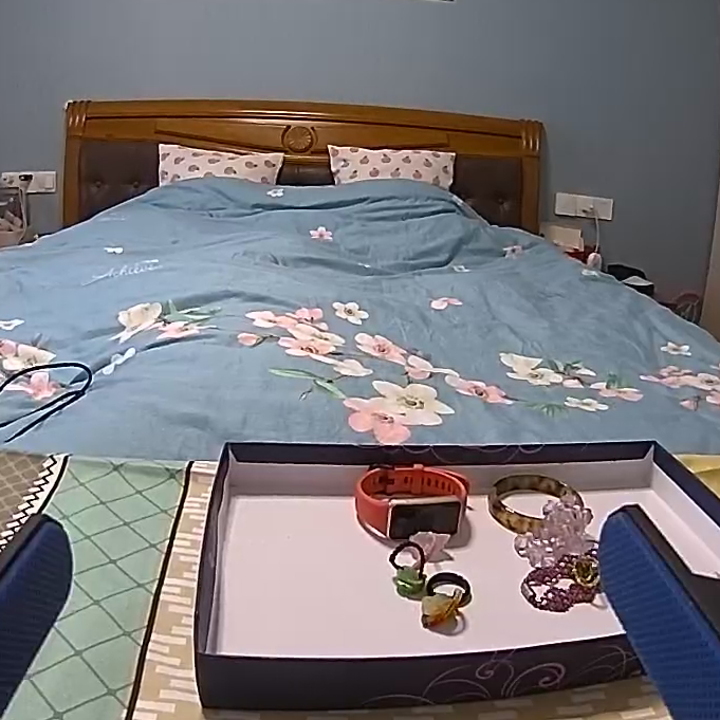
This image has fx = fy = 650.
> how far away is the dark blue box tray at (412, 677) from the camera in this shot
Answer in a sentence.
The depth at the dark blue box tray at (412, 677) is 22.8 cm.
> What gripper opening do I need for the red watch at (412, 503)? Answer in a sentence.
The real width of the red watch at (412, 503) is roughly 6.4 cm.
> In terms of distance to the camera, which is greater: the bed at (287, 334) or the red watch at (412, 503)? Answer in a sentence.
Between the red watch at (412, 503) and the bed at (287, 334), the one that lies farther from the camera is the bed.
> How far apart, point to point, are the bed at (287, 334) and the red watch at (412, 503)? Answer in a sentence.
Taking depth into account, the bed at (287, 334) and the red watch at (412, 503) are 51.7 cm apart.
